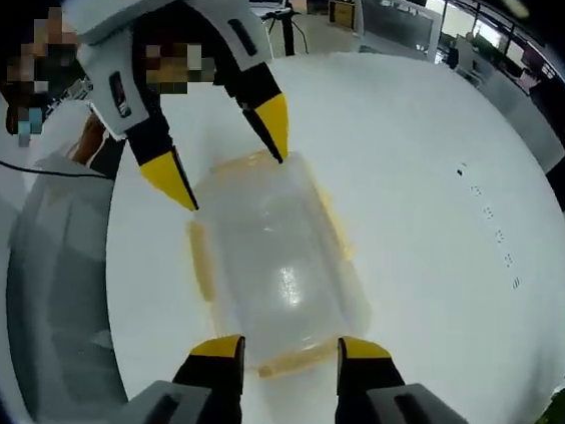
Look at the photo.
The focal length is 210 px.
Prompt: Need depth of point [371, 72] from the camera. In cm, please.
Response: 42.5 cm.

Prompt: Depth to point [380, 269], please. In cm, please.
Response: 20.6 cm.

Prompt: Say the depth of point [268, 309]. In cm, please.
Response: 19.8 cm.

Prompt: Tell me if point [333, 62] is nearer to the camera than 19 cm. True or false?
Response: False.

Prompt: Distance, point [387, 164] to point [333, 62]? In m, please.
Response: 0.388 m.

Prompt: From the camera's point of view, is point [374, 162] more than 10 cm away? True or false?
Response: True.

